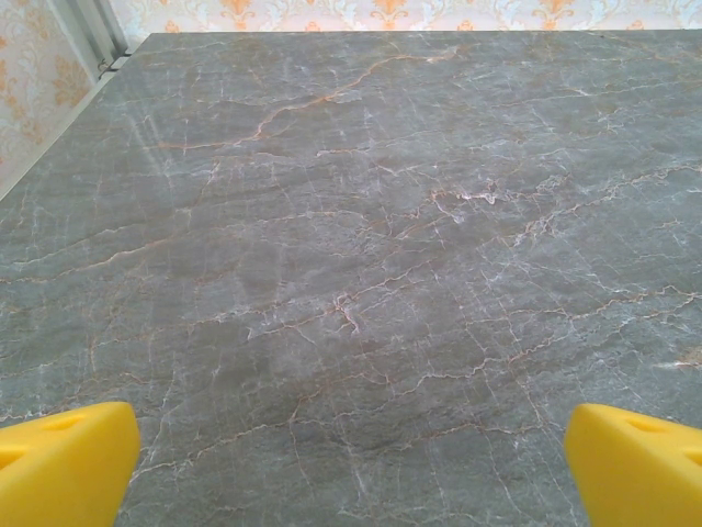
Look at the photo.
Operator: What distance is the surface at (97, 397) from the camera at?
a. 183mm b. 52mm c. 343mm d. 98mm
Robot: a
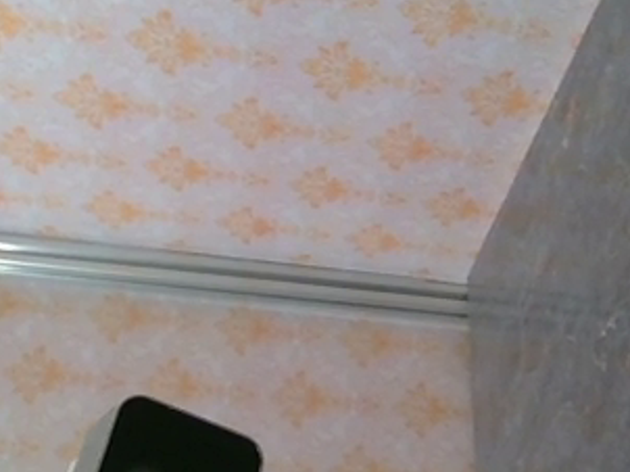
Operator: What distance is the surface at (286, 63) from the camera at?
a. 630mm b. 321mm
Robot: a
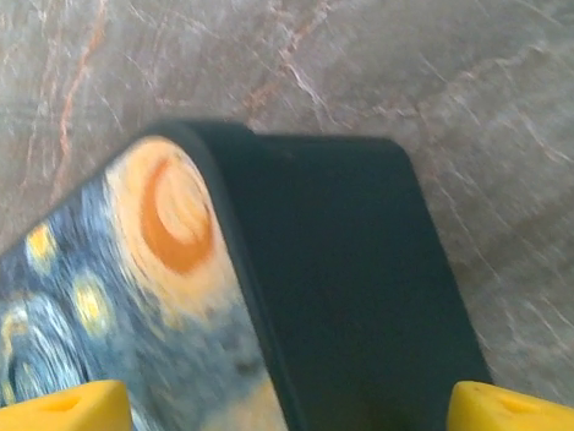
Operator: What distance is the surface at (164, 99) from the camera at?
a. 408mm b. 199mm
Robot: b
